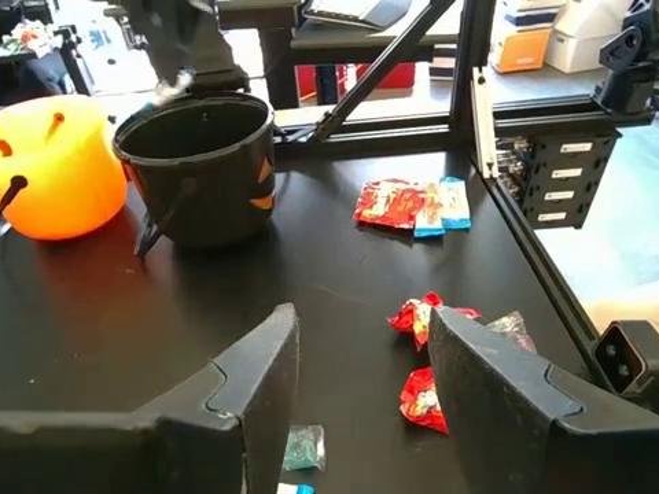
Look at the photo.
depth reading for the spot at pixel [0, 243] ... 55.9 cm
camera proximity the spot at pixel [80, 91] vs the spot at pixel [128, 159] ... The spot at pixel [128, 159]
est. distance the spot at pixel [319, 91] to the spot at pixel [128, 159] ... 124.6 cm
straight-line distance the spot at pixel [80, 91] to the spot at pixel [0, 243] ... 184.9 cm
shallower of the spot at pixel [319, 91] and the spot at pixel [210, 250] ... The spot at pixel [210, 250]
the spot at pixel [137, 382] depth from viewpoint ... 38.9 cm
